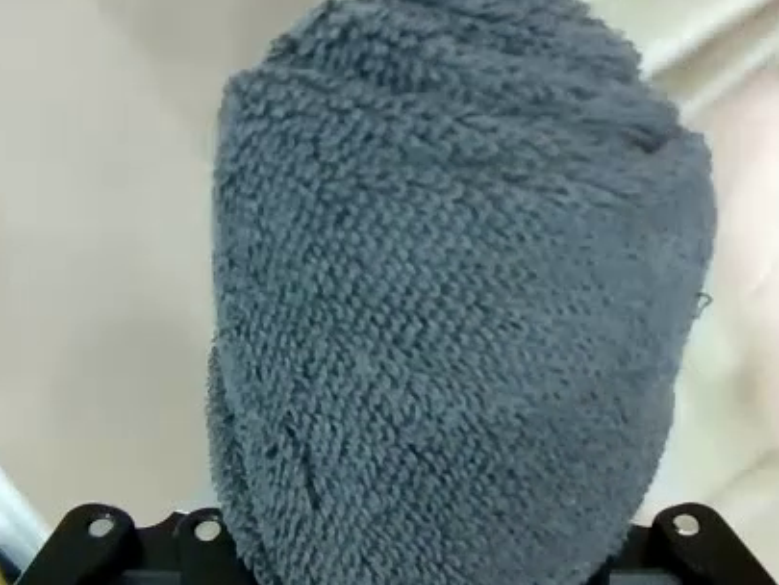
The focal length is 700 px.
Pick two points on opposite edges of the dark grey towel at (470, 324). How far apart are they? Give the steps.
Actual size ≈ 6.1 cm
Edge pixels: (217, 317), (686, 331)
Size in the image = √((686 − 217)² + (331 − 317)²) = 469 px
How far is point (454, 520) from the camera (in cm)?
7.9
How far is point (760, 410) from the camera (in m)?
0.403
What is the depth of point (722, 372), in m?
0.393
